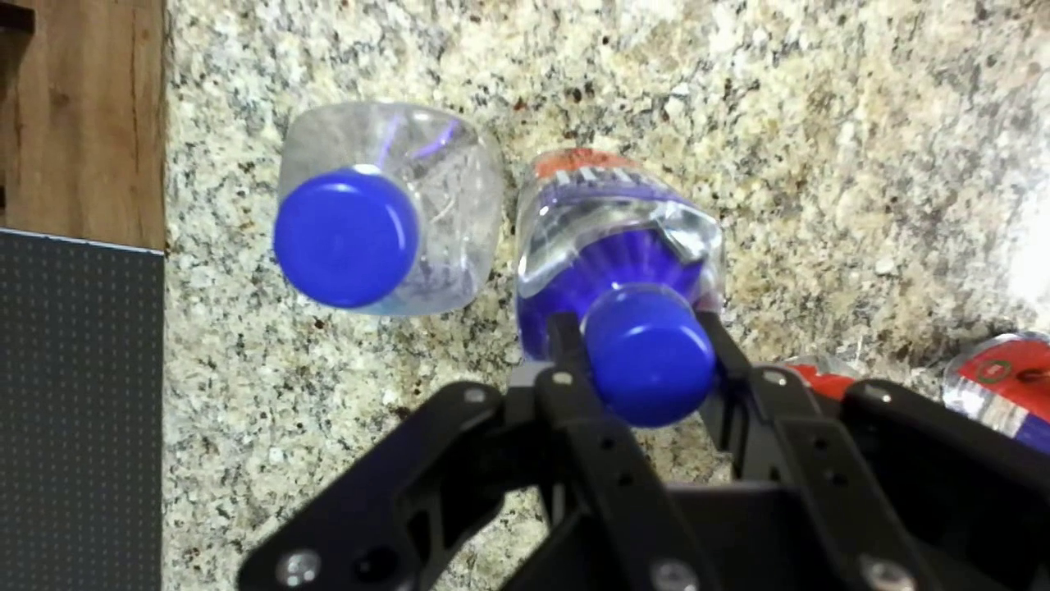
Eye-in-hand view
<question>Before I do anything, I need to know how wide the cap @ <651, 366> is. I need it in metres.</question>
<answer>Best guess: 0.027 metres.</answer>
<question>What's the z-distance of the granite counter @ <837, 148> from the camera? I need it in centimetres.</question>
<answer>About 30.6 centimetres from the camera.</answer>
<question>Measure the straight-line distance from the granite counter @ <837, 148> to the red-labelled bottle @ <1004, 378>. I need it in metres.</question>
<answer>approx 0.141 metres</answer>
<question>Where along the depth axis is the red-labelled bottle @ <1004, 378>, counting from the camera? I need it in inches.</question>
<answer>I'd estimate 11.8 inches.</answer>
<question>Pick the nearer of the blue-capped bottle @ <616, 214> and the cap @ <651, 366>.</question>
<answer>That would be the cap.</answer>
